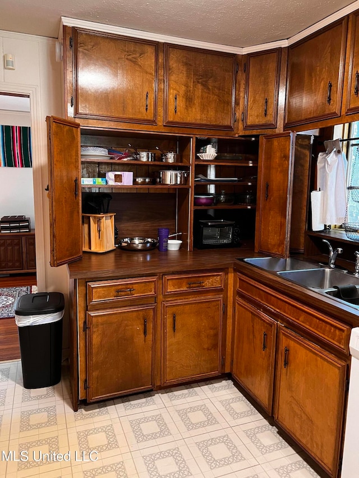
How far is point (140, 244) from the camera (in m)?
2.744
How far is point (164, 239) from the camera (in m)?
2.732
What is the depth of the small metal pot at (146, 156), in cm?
265.8
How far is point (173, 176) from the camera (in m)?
2.705
